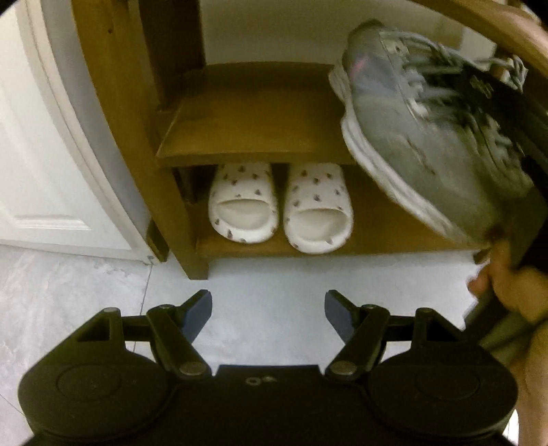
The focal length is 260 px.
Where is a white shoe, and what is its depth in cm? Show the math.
Position in the image: (242, 194)
Edge pixels: (208, 205), (276, 202)
Size in the image = sqrt((276 - 208)**2 + (205 - 202)**2) = 68 px
Real size ~ 10.1 cm
Distance = focal length * real size / size in the image = 260 * 10.1 / 68 = 38.6 cm
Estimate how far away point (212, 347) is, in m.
0.38
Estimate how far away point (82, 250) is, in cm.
43.3
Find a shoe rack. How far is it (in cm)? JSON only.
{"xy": [177, 115], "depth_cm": 25.3}
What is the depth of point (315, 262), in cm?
47.3
